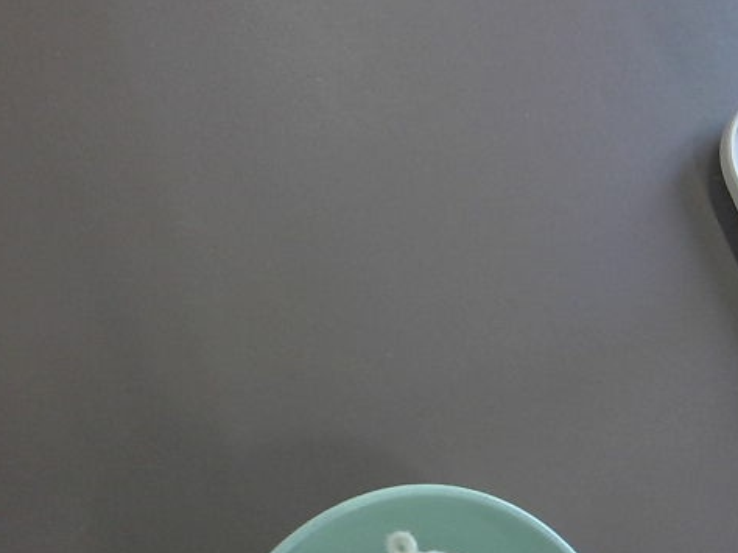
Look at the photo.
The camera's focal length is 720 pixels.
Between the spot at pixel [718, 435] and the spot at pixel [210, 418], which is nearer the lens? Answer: spot at pixel [210, 418]
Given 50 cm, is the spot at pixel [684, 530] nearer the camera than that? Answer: yes
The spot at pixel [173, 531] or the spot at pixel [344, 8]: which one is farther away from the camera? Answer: spot at pixel [344, 8]
